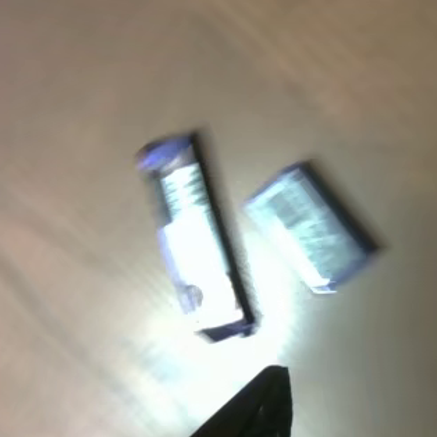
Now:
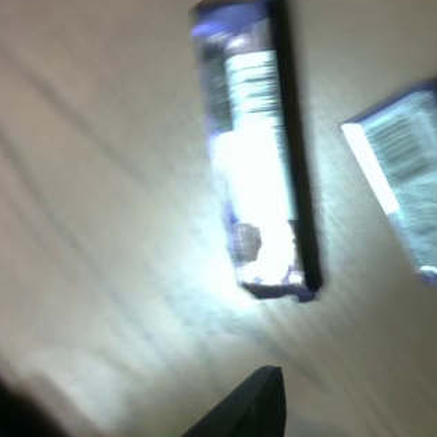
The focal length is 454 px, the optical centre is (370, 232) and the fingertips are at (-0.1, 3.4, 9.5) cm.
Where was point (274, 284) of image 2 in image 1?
[224, 324]
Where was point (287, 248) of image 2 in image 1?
[229, 293]
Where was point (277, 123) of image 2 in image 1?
[206, 209]
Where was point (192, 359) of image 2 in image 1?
[169, 411]
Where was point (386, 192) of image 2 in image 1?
[281, 239]
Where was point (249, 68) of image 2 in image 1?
[183, 178]
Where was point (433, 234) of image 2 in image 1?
[320, 258]
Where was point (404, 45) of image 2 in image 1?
[278, 145]
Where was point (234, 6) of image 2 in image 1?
[165, 142]
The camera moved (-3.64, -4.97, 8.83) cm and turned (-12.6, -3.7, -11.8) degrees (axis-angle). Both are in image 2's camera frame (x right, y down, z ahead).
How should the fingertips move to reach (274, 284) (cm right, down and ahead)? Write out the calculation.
In image 1: (224, 324)
Lens distortion: small
Without the rotation = (224, 324) rotated by (12.6, 3.7, 11.8) degrees = (252, 195)
Disparity in y = 195 - 284 = -89 px
Pixels from centre = 195 - 232 = -37 px
Depth = (focal length * move down - pixels from centre * move ahead) / disparity = (454 * (-4.97) - (-37) * 8.83) / (-89) = (-2256.38 - (-326.71)) / (-89) = -1929.67 / (-89) = 21.7 cm
Right of the camera = (x - centre x) * depth / focal length = (274 - 370) * 21.7 / 454 = -4.6 cm
Down from the camera = (y - centre y) * depth / focal length = (284 - 232) * 21.7 / 454 = 2.5 cm
From the fingertips = (right, down, depth) - fingertips = (-4.6, 2.5, 21.7) - (-0.1, 3.4, 9.5) = (-4.5, -0.9, 12.2) cm
Between the fingers? no
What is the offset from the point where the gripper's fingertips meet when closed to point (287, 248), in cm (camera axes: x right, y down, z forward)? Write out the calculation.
In image 1: (229, 293)
Lens distortion: small
Without the rotation = (229, 293) rotated by (12.6, 3.7, 11.8) degrees = (261, 166)
Disparity in y = 166 - 248 = -82 px
Pixels from centre = 166 - 232 = -66 px
Depth = (focal length * move down - pixels from centre * move ahead) / disparity = (454 * (-4.97) - (-66) * 8.83) / (-82) = (-2256.38 - (-582.78)) / (-82) = -1673.6 / (-82) = 20.4 cm
Right of the camera = (x - centre x) * depth / focal length = (287 - 370) * 20.4 / 454 = -3.7 cm
Down from the camera = (y - centre y) * depth / focal length = (248 - 232) * 20.4 / 454 = 0.7 cm
From the fingertips = (right, down, depth) - fingertips = (-3.7, 0.7, 20.4) - (-0.1, 3.4, 9.5) = (-3.6, -2.7, 10.9) cm
Between the fingers? no
